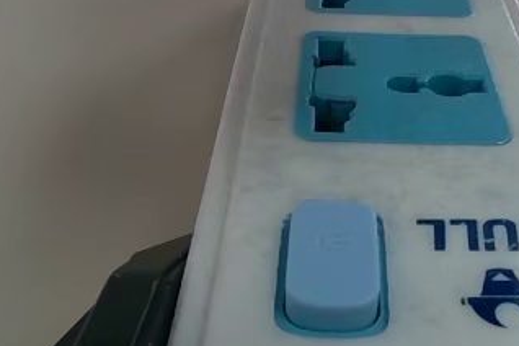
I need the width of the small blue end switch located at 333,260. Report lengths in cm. 1.1 centimetres
